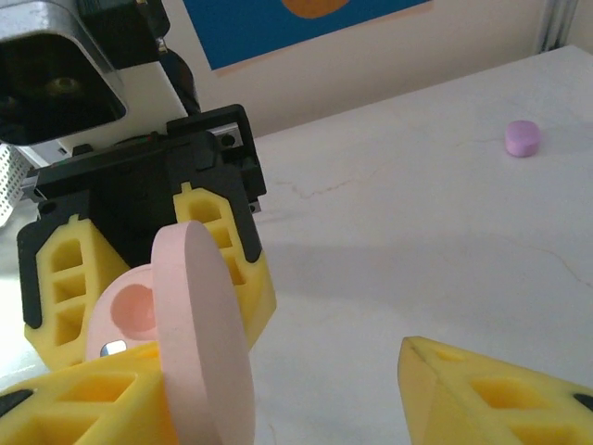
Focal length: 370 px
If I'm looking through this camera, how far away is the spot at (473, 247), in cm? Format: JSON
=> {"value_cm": 43}
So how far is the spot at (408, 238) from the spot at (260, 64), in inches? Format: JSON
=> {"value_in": 17}
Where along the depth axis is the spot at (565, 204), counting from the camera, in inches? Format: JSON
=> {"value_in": 17}
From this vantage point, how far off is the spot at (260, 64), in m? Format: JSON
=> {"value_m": 0.66}
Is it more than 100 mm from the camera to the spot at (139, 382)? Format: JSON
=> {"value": false}
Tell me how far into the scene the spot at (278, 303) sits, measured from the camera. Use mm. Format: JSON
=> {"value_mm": 446}
